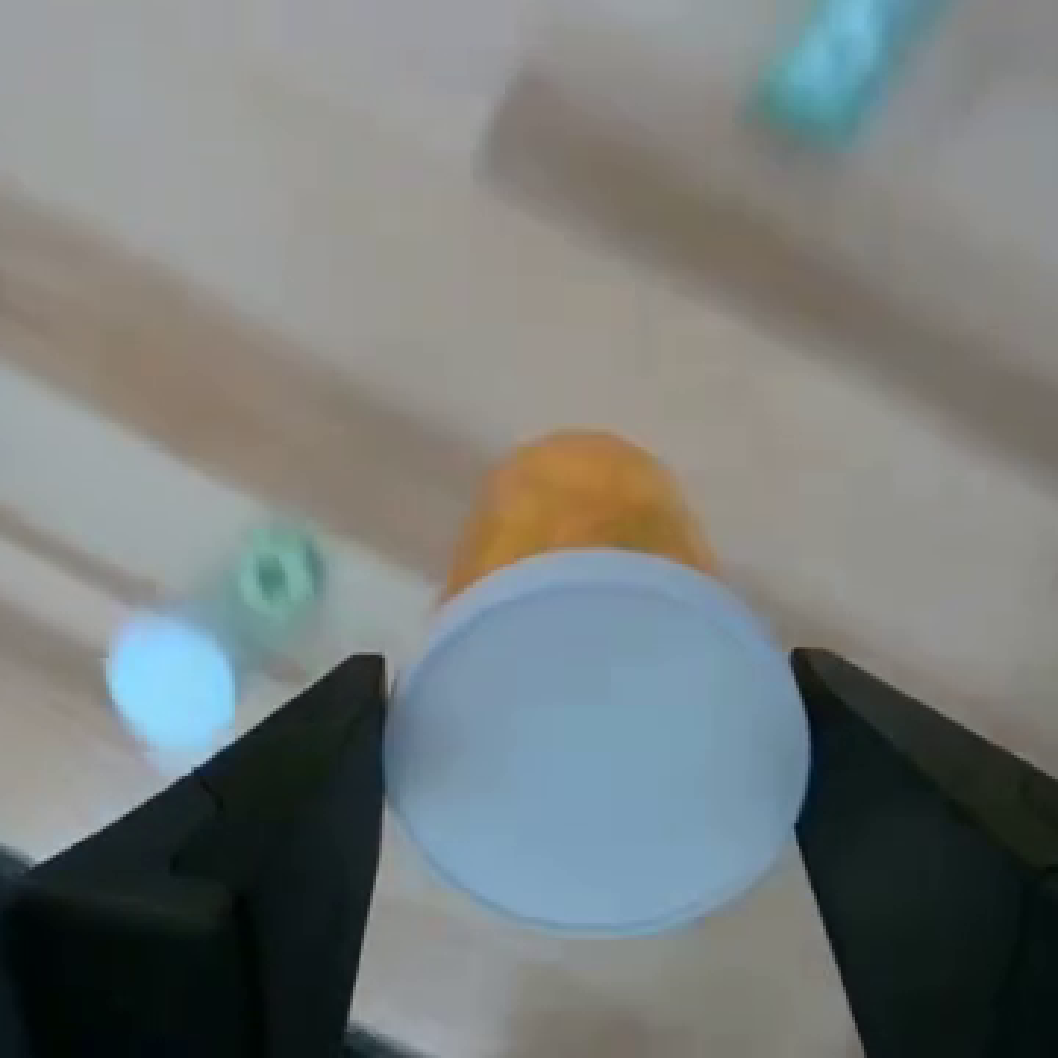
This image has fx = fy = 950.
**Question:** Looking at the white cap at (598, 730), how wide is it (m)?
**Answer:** 0.041 m

